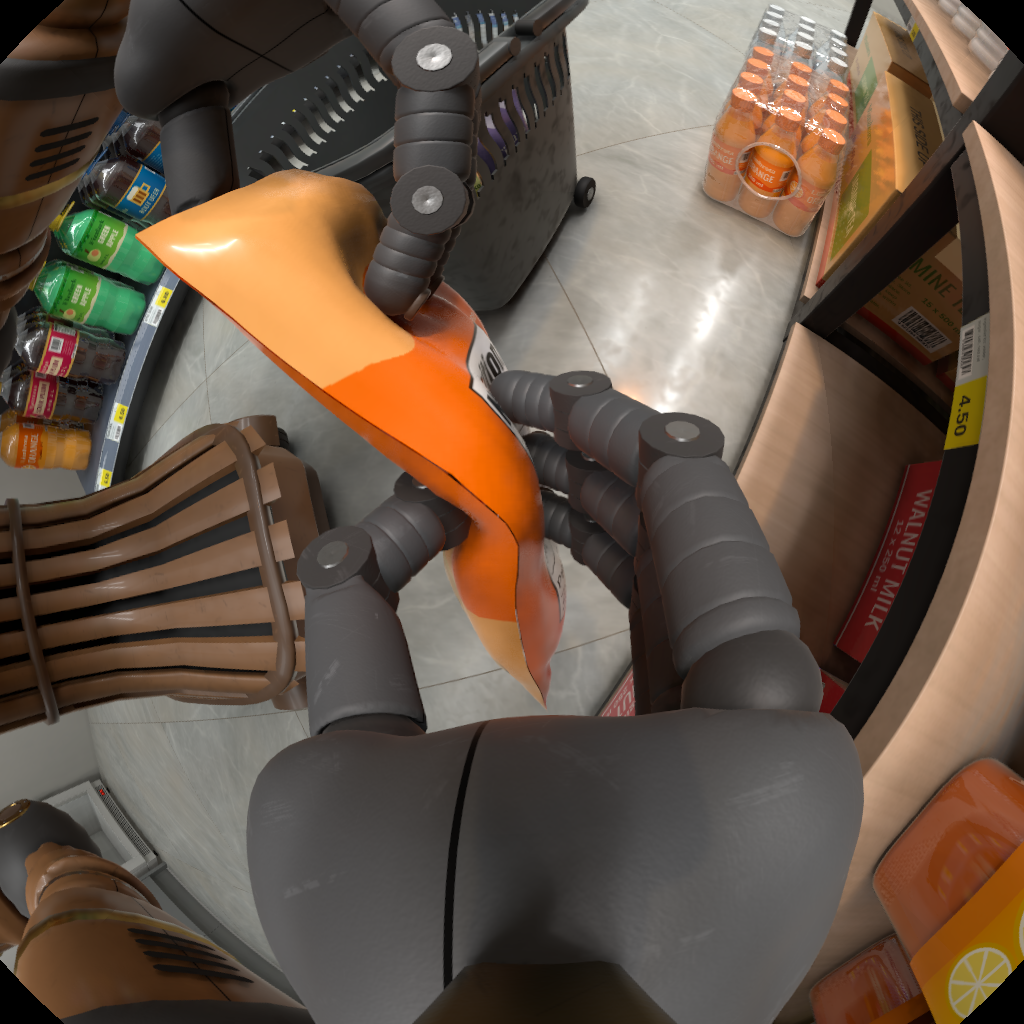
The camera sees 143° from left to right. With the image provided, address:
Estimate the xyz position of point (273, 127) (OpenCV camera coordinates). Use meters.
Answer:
(-0.302, -0.486, 0.289)

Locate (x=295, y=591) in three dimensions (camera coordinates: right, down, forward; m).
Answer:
(-0.215, 0.079, 0.363)

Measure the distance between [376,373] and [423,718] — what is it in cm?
6.8

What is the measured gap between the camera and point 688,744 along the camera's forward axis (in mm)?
31

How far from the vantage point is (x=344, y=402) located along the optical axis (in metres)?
0.076

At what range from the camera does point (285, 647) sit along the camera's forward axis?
355mm

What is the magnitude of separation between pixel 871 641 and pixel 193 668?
0.776 m

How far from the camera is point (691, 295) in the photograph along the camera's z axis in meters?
0.499

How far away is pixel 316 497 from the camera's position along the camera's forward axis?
1.868ft

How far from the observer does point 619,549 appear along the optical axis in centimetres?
11.6

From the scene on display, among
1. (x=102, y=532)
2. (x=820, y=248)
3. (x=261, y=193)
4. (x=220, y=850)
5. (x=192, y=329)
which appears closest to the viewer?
(x=261, y=193)

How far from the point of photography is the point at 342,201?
0.241 feet

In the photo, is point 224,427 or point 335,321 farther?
point 224,427

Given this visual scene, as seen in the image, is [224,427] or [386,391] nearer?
[386,391]

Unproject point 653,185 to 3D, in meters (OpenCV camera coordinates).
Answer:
(0.235, -0.543, 0.501)

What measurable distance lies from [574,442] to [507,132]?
388 millimetres

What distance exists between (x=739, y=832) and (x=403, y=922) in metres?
0.027

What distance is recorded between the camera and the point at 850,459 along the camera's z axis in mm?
388

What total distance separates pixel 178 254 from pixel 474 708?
643 mm

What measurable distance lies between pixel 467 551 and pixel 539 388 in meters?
0.051

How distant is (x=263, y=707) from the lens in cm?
69.9

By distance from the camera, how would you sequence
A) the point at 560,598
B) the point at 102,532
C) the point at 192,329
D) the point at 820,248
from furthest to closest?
the point at 192,329 → the point at 820,248 → the point at 102,532 → the point at 560,598

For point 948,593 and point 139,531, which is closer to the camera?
point 948,593
